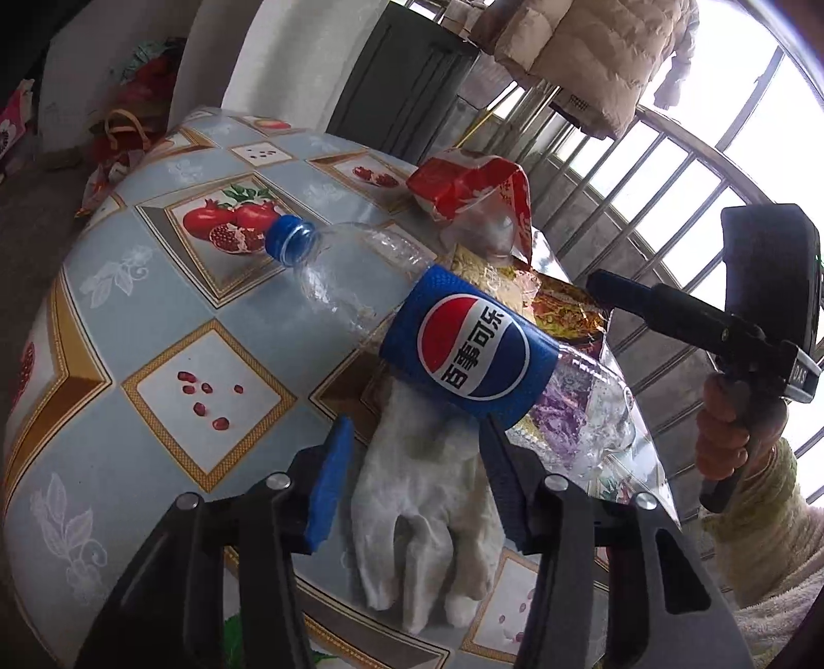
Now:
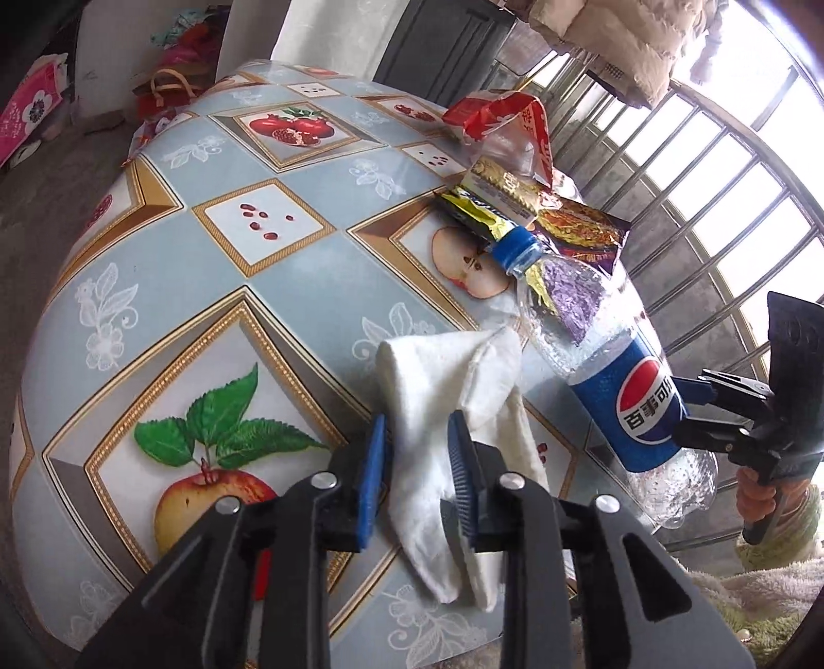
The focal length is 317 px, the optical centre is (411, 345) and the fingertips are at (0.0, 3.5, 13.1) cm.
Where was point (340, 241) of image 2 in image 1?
[304, 417]
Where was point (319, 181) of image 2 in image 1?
[268, 314]
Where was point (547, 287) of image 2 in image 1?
[535, 417]
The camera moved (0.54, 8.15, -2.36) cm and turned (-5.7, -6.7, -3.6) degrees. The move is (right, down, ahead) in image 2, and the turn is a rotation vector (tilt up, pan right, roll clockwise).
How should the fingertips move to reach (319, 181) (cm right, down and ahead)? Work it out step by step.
Same point in image 1: (268, 314)
Lens distortion: too large to triangulate
Depth ≈ 20.4 cm
Right of the camera ≈ -6.8 cm
Down from the camera ≈ -12.1 cm
Offset = (right, down, depth) − fingertips = (-6.8, -12.1, 20.4) − (0.0, 3.5, 13.1) = (-6.8, -15.6, 7.3) cm
Between the fingers? no
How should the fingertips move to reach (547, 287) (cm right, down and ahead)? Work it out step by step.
Same point in image 1: (535, 417)
Lens distortion: too large to triangulate
Depth ≈ 22.4 cm
Right of the camera ≈ 10.4 cm
Down from the camera ≈ -4.4 cm
Offset = (right, down, depth) − fingertips = (10.4, -4.4, 22.4) − (0.0, 3.5, 13.1) = (10.4, -7.9, 9.3) cm
Between the fingers? no
